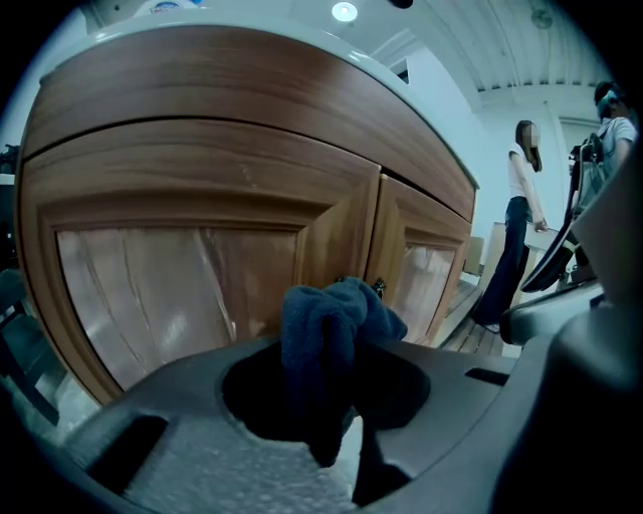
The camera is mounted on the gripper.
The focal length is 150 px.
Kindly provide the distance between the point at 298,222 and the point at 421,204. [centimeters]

11.7cm.

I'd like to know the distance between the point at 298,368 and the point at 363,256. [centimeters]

8.1cm.

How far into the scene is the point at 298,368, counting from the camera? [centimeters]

6.9cm.

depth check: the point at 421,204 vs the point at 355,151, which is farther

The point at 421,204.

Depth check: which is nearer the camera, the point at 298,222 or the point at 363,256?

The point at 298,222.

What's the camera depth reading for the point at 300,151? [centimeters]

6.9cm.

